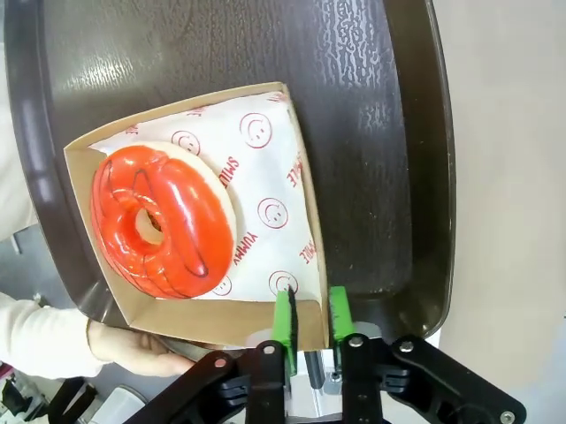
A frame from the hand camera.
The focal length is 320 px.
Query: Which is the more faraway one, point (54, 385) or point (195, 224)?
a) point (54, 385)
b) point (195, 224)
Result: a)
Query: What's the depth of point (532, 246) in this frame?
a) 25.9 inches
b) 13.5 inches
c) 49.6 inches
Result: b)
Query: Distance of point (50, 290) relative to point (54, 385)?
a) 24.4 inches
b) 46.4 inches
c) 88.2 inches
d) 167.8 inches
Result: c)
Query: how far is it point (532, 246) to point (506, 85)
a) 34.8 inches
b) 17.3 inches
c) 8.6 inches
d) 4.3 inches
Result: c)
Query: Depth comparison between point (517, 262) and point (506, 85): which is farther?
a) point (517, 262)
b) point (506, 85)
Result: a)
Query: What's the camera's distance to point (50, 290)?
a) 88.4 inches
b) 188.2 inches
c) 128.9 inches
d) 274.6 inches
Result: a)
